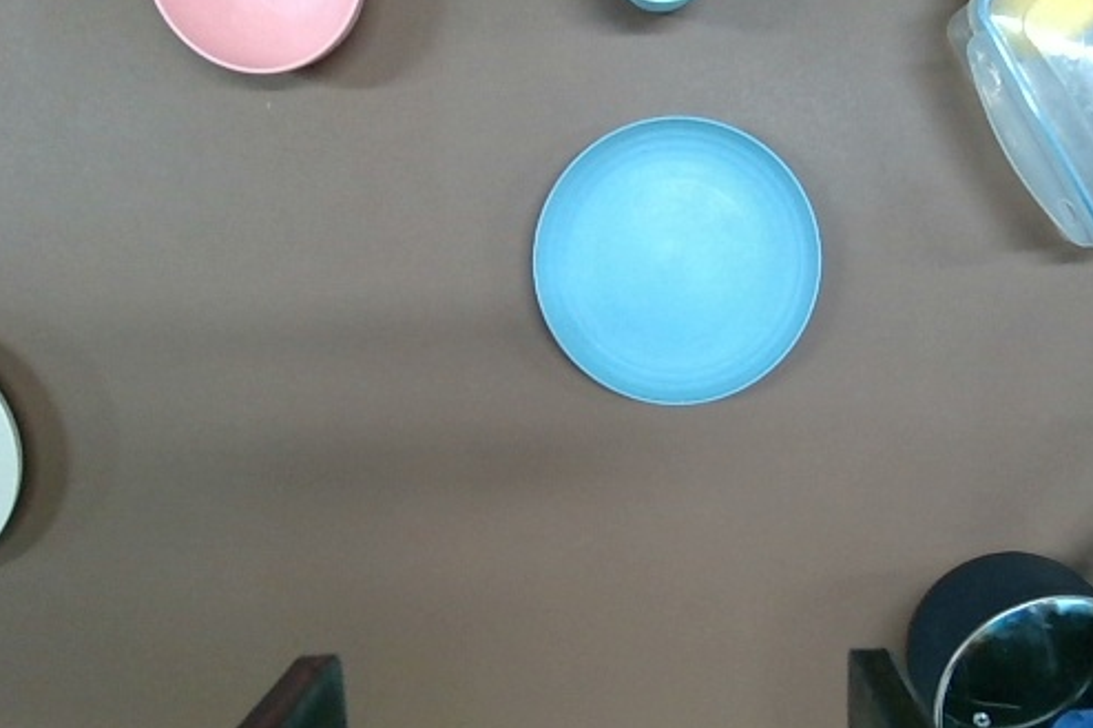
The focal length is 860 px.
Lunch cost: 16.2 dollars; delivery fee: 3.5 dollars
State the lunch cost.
16.2 dollars
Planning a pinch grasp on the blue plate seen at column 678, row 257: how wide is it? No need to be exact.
205 mm
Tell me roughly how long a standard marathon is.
About 42.2 kilometres
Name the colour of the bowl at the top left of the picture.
Pink
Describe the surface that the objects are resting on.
They are on a plain, greyish-brown flat surface.
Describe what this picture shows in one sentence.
A round blue plate lies on a plain surface seen from above, with a pink bowl, a clear plastic container and a dark round object with a glassy top partly in view around the edges.
